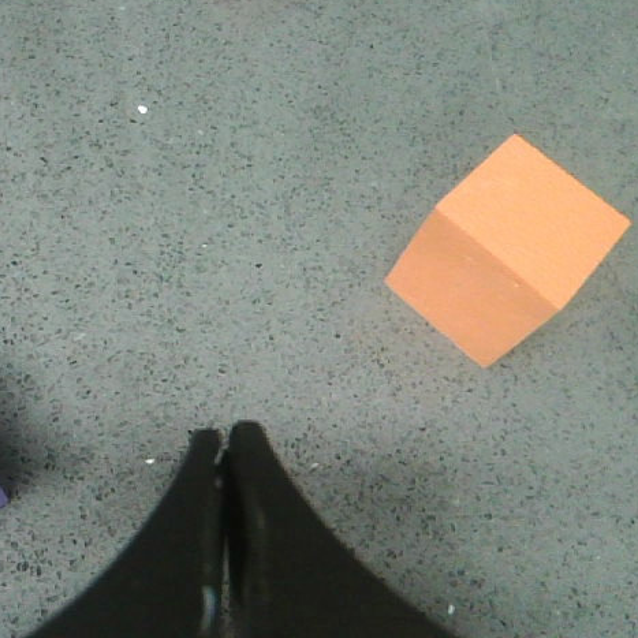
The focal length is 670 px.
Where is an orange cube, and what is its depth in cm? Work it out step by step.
Position in the image: (510, 245)
Opposite edges: (440, 330), (567, 173)
Size in pixels = sqrt((567 - 440)^2 + (330 - 173)^2) = 202 px
Actual size: about 8.3 cm
Depth = focal length * actual size / size in pixels = 670 * 8.3 / 202 = 27.5 cm
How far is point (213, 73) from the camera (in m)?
0.36
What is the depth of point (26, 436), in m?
0.26
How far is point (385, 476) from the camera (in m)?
0.27
